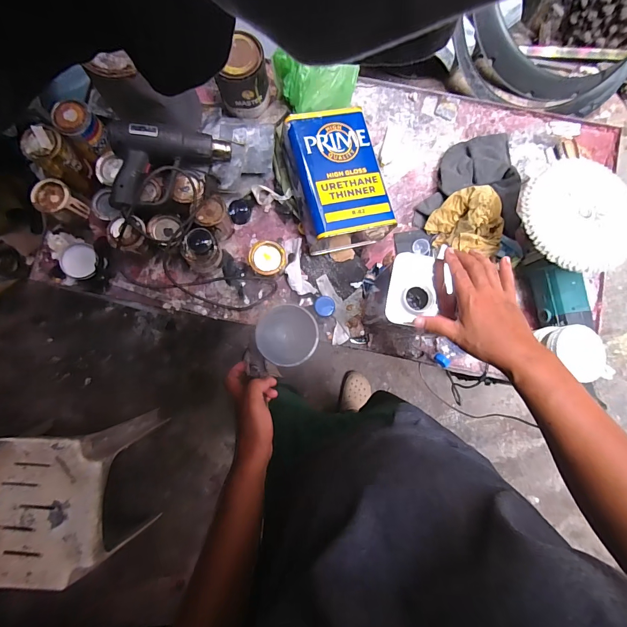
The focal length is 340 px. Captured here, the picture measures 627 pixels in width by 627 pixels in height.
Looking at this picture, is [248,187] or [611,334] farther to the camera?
[611,334]

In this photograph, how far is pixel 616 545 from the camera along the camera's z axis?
342 millimetres

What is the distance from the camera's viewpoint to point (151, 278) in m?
0.746

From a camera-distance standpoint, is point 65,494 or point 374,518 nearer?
point 374,518

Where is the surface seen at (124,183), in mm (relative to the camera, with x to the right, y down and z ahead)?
(-357, -246, 649)

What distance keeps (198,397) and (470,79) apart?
1.772 metres

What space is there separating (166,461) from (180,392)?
319 millimetres

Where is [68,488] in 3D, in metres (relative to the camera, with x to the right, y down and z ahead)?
(-0.701, 0.501, 0.984)

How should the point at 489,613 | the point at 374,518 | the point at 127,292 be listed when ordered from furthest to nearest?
the point at 127,292
the point at 374,518
the point at 489,613

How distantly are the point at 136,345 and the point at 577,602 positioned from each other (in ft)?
5.021

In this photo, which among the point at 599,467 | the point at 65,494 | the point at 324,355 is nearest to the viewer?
the point at 599,467

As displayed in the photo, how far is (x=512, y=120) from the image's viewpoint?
0.802 m

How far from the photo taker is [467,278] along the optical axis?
0.447 meters

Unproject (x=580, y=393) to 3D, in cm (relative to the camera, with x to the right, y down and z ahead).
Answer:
(29.7, 8.9, 38.2)

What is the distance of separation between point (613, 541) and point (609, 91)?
1993 millimetres

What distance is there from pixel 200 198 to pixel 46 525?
104.1 cm

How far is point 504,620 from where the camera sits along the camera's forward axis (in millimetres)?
200

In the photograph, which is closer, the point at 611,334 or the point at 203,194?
the point at 203,194

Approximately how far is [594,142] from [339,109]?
607 millimetres

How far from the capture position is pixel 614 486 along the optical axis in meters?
0.341

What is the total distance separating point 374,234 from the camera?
0.690m

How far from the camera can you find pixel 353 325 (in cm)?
73.6

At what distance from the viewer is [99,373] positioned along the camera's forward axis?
141.4 cm
